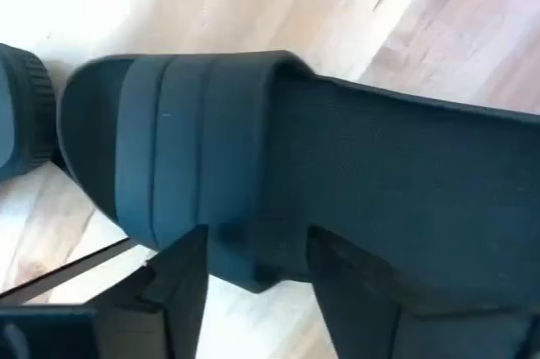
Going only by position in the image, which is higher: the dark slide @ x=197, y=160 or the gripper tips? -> The dark slide @ x=197, y=160 is higher in the image.
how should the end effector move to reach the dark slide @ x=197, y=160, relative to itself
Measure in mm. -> 21 mm left, 24 mm up and 13 mm forward, gripper frame.
